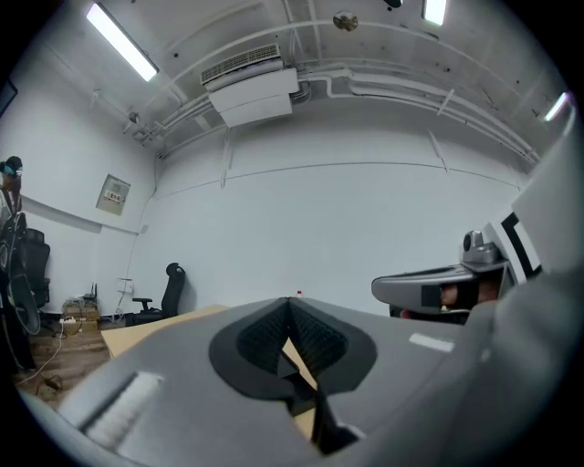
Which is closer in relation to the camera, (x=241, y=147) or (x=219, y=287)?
(x=219, y=287)

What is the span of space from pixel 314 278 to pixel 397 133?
2.035m

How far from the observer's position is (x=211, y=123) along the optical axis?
1.725 meters

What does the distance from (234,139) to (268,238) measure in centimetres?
165.6

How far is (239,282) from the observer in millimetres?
1209

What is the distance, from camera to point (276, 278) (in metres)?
1.151

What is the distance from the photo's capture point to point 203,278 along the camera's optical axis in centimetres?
129.5

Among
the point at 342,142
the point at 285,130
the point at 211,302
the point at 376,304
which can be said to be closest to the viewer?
the point at 376,304

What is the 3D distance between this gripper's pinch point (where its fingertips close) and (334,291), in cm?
108.1

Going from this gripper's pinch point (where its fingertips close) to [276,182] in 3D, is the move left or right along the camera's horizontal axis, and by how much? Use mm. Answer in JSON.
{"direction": "left", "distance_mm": 156}

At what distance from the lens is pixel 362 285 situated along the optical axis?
100.3 cm

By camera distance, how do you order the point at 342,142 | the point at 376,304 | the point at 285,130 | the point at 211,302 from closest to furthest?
the point at 376,304 < the point at 211,302 < the point at 342,142 < the point at 285,130

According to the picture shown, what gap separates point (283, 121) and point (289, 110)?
33.7 cm

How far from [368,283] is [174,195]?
2.698 meters

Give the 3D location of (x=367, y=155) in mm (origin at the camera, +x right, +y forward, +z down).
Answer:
(833, 1265, -834)

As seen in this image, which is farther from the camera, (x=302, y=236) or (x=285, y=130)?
(x=285, y=130)

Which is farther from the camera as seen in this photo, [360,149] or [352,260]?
[360,149]

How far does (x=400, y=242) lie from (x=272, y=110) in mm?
1968

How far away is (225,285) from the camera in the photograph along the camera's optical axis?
1227 mm

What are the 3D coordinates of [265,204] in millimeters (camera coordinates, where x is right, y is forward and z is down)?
(-242, 1338, -274)

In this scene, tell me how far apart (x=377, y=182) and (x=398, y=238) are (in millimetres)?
566

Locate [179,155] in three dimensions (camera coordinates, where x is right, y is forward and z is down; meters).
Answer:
(-2.097, 1.980, -1.456)

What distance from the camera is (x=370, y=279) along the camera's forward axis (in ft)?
3.277

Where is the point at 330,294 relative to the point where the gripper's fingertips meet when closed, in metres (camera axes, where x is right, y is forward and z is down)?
(0.320, 0.929, 0.451)

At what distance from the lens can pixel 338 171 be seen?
4.182ft

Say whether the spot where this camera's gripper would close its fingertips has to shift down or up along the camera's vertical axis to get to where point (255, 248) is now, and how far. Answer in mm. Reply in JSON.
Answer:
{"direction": "down", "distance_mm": 98}

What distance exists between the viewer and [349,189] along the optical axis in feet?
3.974
